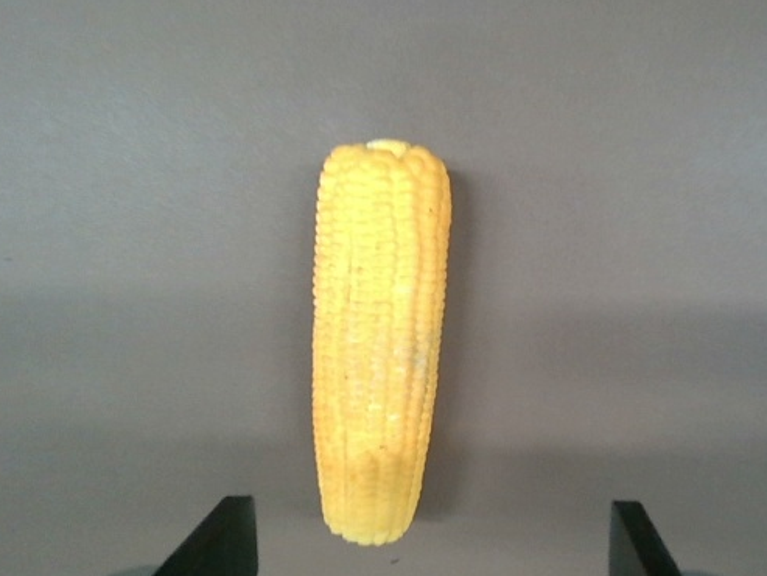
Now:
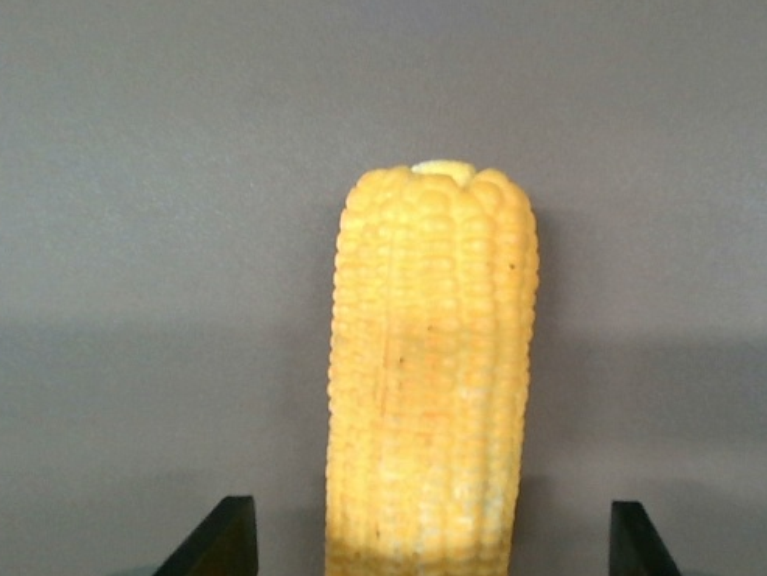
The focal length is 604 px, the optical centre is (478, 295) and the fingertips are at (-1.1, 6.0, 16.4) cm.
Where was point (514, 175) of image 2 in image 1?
[439, 147]
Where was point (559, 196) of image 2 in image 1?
[474, 163]
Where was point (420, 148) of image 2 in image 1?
[377, 125]
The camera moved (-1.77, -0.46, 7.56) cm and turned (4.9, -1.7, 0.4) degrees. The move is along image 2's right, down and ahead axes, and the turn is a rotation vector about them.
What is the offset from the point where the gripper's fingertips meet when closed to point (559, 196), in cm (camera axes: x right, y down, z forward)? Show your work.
Match in image 1: (474, 163)
Lens distortion: small
With the camera's turn undone = (474, 163) rotated by (-4.9, 1.7, -0.4) degrees = (491, 216)
Disparity in x = 491 − 559 = -68 px
Pixels from centre = 491 − 478 = 13 px
Depth = (focal length × move right − pixels from centre × move ahead) / disparity = (604 × (-1.77) − 13 × 7.56) / (-68) = (-1069.08 − 98.28) / (-68) = -1167.36 / (-68) = 17.2 cm
Right of the camera = (x − centre x) × depth / focal length = (559 − 478) × 17.2 / 604 = 2.3 cm
Down from the camera = (y − centre y) × depth / focal length = (196 − 295) × 17.2 / 604 = -2.8 cm
Offset = (right, down, depth) − fingertips = (2.3, -2.8, 17.2) − (-1.1, 6.0, 16.4) = (3.4, -8.8, 0.8) cm
If I closed now, would that point be between the fingertips? no
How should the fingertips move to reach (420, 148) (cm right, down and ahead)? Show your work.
Match in image 1: (377, 125)
Lens distortion: small
With the camera's turn undone = (377, 125) rotated by (-4.9, 1.7, -0.4) degrees = (396, 181)
Disparity in y = 181 − 148 = 33 px
Pixels from centre = 181 − 295 = -114 px
Depth = (focal length × move down − pixels from centre × move ahead) / disparity = (604 × (-0.46) − (-114) × 7.56) / 33 = (-277.84 − (-861.84)) / 33 = 584 / 33 = 17.7 cm
Right of the camera = (x − centre x) × depth / focal length = (420 − 478) × 17.7 / 604 = -1.7 cm
Down from the camera = (y − centre y) × depth / focal length = (148 − 295) × 17.7 / 604 = -4.3 cm
Offset = (right, down, depth) − fingertips = (-1.7, -4.3, 17.7) − (-1.1, 6.0, 16.4) = (-0.6, -10.3, 1.3) cm
If I closed now, would that point be between the fingertips? no
